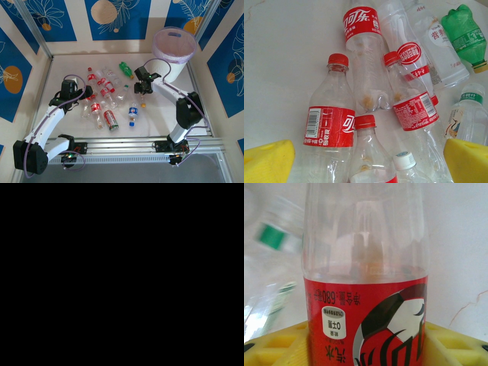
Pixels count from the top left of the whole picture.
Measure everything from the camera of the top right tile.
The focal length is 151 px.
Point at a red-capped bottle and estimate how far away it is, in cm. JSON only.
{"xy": [368, 152], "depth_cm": 19.7}
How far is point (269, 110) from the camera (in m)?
0.204
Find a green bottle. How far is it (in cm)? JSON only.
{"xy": [465, 34], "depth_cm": 33.3}
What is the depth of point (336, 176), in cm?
17.5
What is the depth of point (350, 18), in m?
0.229
